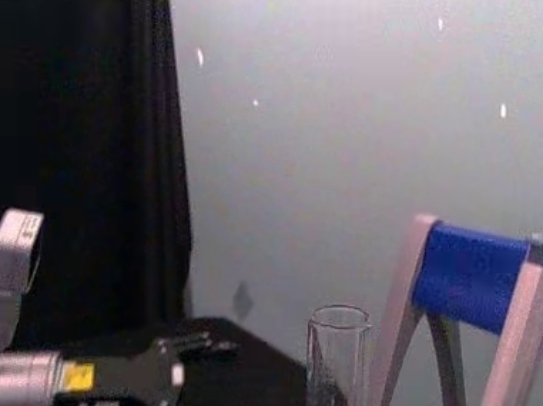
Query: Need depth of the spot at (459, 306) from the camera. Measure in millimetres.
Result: 406 mm
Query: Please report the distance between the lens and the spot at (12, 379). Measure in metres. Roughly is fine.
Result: 0.43 m
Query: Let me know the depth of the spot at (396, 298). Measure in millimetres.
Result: 449 mm
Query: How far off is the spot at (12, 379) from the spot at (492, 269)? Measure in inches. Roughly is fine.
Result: 14 in
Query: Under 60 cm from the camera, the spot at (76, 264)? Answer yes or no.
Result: no
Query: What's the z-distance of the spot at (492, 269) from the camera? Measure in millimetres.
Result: 389 mm
